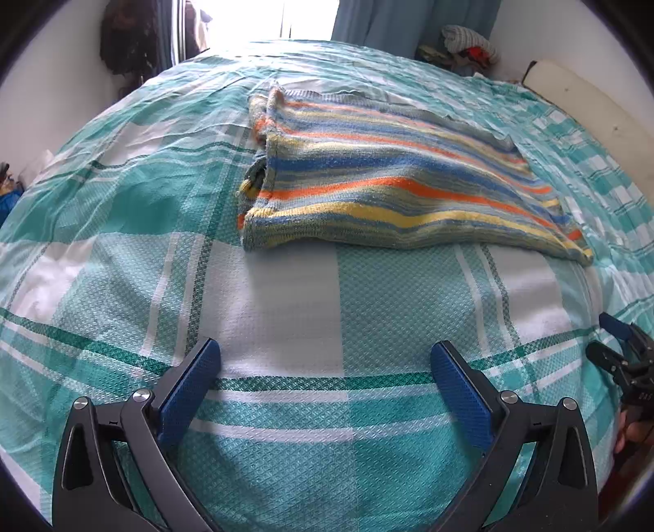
| est. distance the point at [453, 221] to the striped knit garment at [392, 179] | 5 cm. |
| lens-to-striped knit garment at [392, 179] distance | 16 cm. |
| distance from camera to the point at [319, 216] | 13 cm. |
| depth at the point at [371, 181] | 16 cm. |
| the point at [453, 221] distance from lens | 15 cm. |
